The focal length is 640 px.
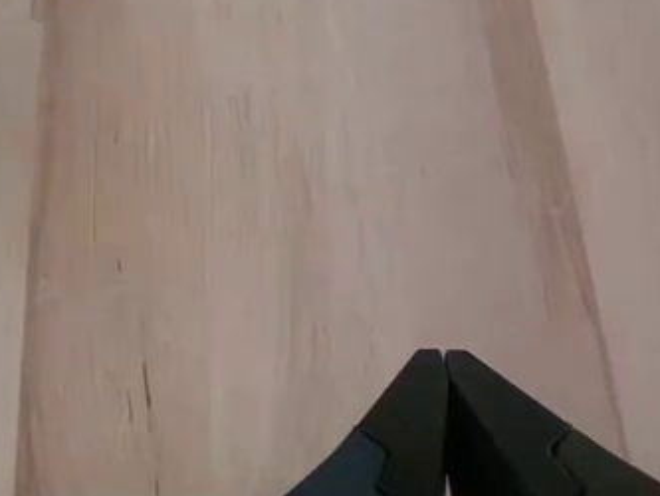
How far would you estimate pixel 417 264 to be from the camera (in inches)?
6.00

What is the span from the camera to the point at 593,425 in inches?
5.27

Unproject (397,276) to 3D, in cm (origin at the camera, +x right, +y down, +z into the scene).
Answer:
(1.6, 0.7, 15.2)

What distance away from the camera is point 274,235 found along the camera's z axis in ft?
0.53

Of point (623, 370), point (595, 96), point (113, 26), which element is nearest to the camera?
point (623, 370)

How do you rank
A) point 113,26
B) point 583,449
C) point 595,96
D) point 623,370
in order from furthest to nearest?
1. point 113,26
2. point 595,96
3. point 623,370
4. point 583,449

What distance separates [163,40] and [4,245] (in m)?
0.07

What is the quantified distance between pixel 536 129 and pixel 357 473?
0.393 feet

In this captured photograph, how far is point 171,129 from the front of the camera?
17.6cm

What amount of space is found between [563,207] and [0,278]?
0.14m

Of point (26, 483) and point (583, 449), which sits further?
point (26, 483)

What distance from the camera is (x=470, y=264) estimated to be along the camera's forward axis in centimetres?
15.0

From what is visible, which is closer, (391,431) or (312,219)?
(391,431)

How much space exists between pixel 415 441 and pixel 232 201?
4.17 inches

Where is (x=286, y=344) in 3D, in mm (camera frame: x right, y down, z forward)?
(-10, 23, 151)

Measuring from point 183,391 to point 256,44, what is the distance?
0.312 ft

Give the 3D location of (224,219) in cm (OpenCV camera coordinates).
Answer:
(-2.6, -0.7, 16.4)

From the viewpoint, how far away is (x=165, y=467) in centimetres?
14.5

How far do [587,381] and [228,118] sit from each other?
112 millimetres

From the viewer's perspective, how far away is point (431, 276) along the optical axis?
0.495ft

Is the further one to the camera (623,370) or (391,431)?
(623,370)

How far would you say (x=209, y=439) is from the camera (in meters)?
0.15

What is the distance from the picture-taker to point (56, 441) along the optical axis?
15.1 cm
